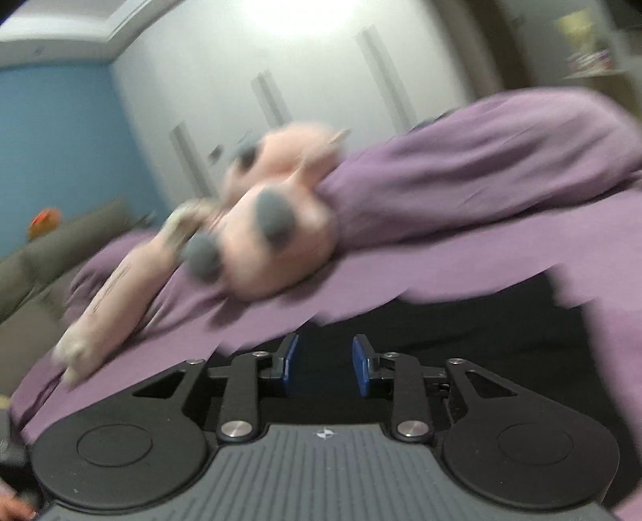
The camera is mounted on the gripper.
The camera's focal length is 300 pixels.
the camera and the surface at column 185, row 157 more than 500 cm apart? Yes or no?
no

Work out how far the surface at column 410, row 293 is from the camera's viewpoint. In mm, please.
approximately 376 mm

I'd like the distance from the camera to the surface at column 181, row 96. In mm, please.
approximately 1876 mm

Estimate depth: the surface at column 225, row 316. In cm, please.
approximately 58.1 cm

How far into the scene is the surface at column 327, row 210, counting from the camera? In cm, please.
approximately 56.7 cm

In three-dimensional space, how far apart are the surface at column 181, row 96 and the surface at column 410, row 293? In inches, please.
approximately 95.0 in

